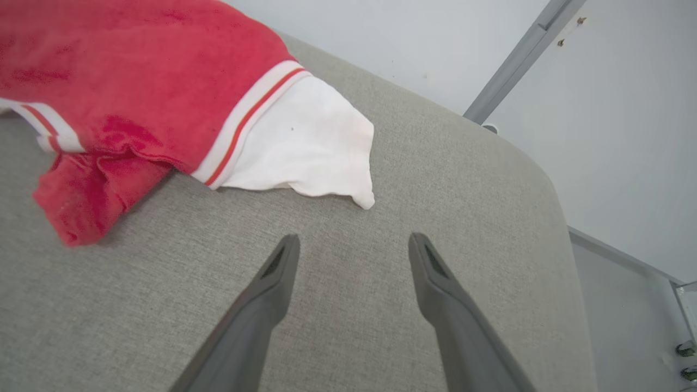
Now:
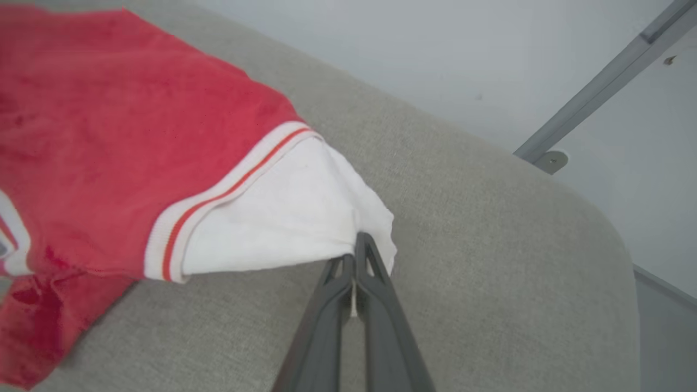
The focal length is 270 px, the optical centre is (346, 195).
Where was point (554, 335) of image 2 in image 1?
[509, 223]
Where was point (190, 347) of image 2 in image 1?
[230, 226]
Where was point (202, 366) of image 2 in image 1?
[244, 240]
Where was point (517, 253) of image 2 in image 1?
[474, 171]
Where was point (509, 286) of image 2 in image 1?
[472, 191]
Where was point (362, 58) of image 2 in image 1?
[327, 39]
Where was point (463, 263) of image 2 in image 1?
[436, 175]
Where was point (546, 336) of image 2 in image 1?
[504, 223]
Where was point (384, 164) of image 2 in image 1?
[364, 106]
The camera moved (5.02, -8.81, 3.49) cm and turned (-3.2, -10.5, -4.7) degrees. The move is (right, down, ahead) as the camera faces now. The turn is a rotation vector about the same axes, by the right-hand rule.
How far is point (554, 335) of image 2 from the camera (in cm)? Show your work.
In image 1: (509, 223)
Lens distortion: small
Corrected for the turn = (509, 223) rotated by (3.2, 10.5, 4.7) degrees = (582, 228)
Parallax in y = 228 - 335 = -107 px
Pixels from centre = 228 - 195 = 33 px
Depth = (focal length * move down - pixels from centre * move ahead) / parallax = (270 * (-8.81) - 33 * 3.49) / (-107) = (-2378.7 - 115.17) / (-107) = -2493.87 / (-107) = 23.3 cm
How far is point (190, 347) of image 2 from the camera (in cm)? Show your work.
In image 1: (230, 226)
Lens distortion: small
Corrected for the turn = (230, 226) rotated by (3.2, 10.5, 4.7) degrees = (284, 202)
Parallax in y = 202 - 347 = -145 px
Pixels from centre = 202 - 195 = 7 px
Depth = (focal length * move down - pixels from centre * move ahead) / parallax = (270 * (-8.81) - 7 * 3.49) / (-145) = (-2378.7 - 24.43) / (-145) = -2403.13 / (-145) = 16.6 cm
